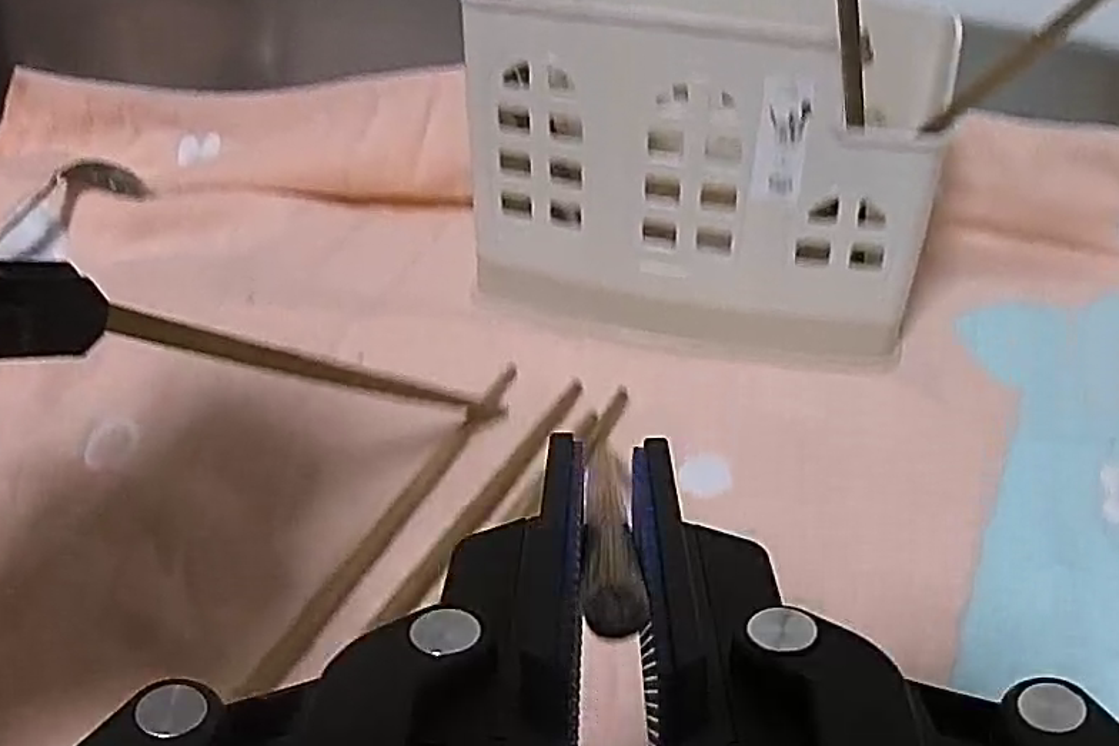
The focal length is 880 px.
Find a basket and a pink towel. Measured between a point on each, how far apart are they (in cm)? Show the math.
Basket: at (672, 177), depth ≈ 33.6 cm
Pink towel: at (54, 537), depth ≈ 25.8 cm
Difference in the image plane ≈ 25.7 cm
Depth difference = 33.6 - 25.8 = 7.8 cm
Straight-line distance = sqrt(difference in the image plane^2 + depth difference^2) = sqrt(25.7^2 + 7.8^2) = 26.9 cm
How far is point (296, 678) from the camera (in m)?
0.225
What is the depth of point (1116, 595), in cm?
25.0
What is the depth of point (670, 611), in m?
0.085
